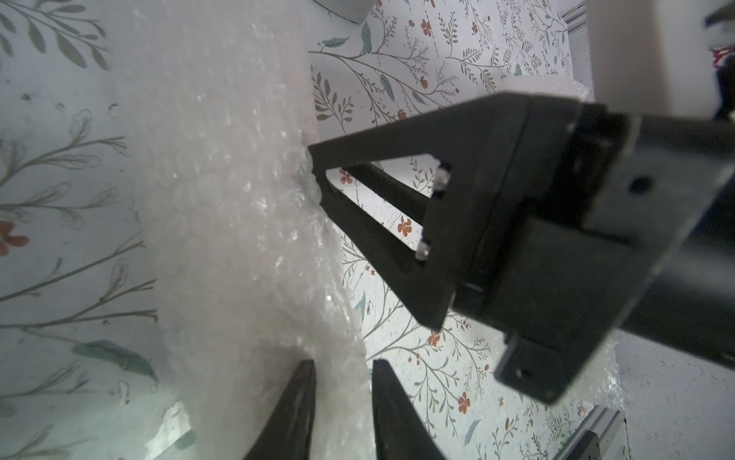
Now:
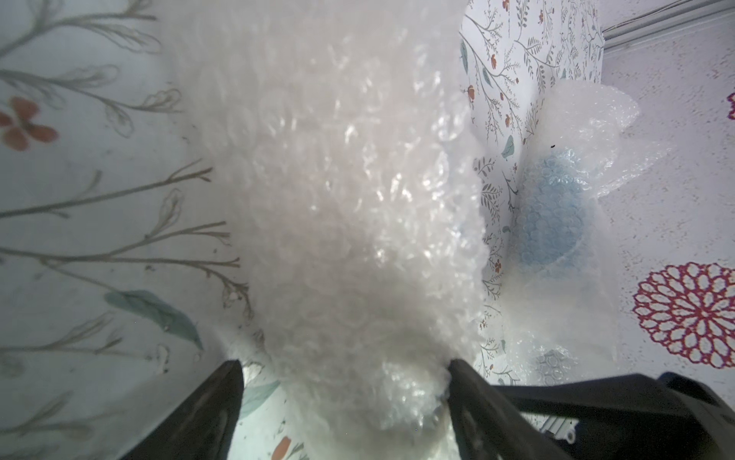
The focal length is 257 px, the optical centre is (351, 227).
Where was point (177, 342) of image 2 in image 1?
[134, 377]
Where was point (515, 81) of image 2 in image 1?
[454, 91]
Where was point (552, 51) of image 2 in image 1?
[497, 52]
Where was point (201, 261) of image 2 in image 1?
[148, 310]
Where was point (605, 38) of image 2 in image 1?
[567, 21]
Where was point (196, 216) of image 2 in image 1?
[140, 276]
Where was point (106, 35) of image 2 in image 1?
[58, 163]
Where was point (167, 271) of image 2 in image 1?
[120, 323]
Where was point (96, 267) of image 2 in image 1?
[64, 328]
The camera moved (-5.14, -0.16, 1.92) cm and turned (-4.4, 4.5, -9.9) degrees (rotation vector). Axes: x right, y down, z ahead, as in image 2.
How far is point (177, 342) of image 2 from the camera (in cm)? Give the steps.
Match in image 1: (134, 377)
Lens distortion: small, but non-square pixels can throw off triangulation
Depth by eye ≈ 8.6 cm
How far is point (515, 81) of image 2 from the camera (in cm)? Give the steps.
Match in image 1: (454, 91)
Lens distortion: small, but non-square pixels can throw off triangulation
Depth by eye ≈ 26.1 cm
